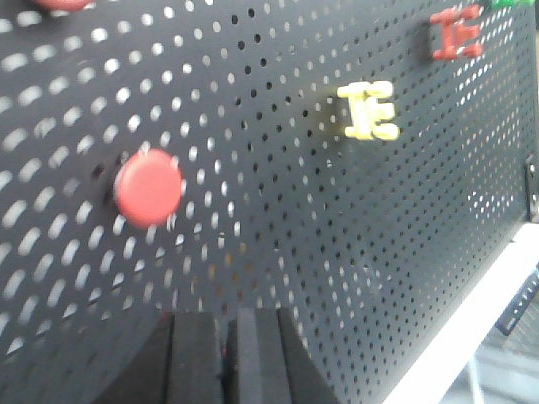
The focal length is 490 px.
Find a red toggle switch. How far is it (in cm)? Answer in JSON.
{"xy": [456, 32], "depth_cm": 47.0}
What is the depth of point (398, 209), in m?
0.48
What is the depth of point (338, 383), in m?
0.45
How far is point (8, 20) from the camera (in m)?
0.24
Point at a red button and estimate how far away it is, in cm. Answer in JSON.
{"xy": [149, 180], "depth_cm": 26.3}
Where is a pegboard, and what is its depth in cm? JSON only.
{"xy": [365, 237], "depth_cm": 45.2}
